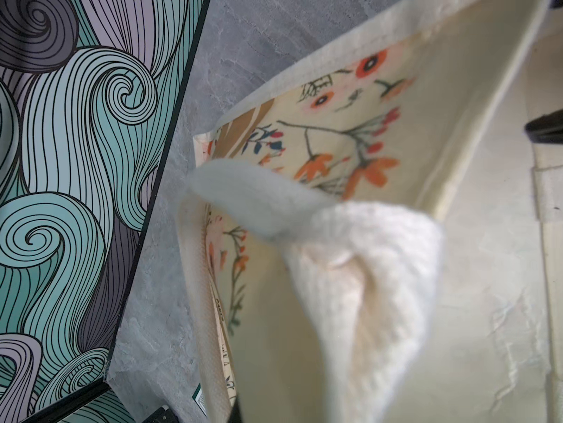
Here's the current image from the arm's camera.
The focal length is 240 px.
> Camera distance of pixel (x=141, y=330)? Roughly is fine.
0.56 m
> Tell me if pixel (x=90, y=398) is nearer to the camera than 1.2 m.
yes
